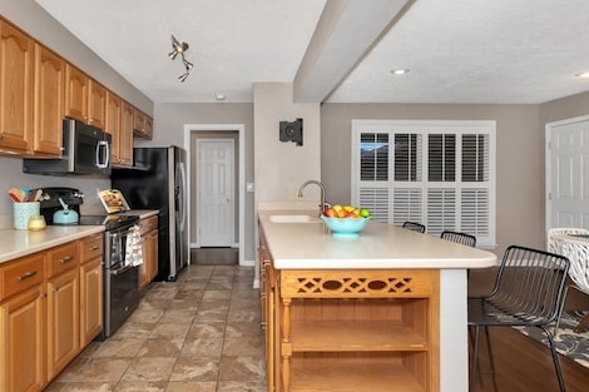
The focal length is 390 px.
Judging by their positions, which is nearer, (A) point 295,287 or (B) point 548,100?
(A) point 295,287

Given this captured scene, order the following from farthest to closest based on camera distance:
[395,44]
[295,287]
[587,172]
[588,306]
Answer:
1. [587,172]
2. [588,306]
3. [395,44]
4. [295,287]

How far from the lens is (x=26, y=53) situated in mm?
2235

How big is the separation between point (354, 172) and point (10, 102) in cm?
429

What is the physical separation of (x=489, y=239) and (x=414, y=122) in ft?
6.48

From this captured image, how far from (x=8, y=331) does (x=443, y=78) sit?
4.30 m

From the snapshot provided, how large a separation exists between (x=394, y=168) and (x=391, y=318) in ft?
12.9

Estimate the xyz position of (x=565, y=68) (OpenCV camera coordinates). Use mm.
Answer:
(2580, -1233, 3963)

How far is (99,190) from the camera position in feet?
13.4

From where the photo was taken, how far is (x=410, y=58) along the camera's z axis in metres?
3.57

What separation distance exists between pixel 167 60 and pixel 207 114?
6.09ft

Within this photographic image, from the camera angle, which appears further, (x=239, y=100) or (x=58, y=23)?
(x=239, y=100)

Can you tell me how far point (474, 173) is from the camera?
5.79 metres

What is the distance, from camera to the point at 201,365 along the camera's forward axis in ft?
8.42

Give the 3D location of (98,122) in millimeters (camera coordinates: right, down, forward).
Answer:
(-1762, -664, 3362)

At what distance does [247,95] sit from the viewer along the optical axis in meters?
5.03

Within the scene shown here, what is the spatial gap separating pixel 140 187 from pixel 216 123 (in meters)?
1.46

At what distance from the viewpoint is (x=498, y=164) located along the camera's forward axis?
5811mm

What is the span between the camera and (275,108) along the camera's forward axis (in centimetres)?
442

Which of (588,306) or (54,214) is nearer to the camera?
(54,214)

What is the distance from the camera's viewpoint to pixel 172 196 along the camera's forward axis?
4611 mm

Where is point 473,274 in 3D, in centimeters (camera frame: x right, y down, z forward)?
(239, 105, 560)

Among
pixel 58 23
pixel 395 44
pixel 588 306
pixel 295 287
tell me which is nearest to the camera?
pixel 295 287
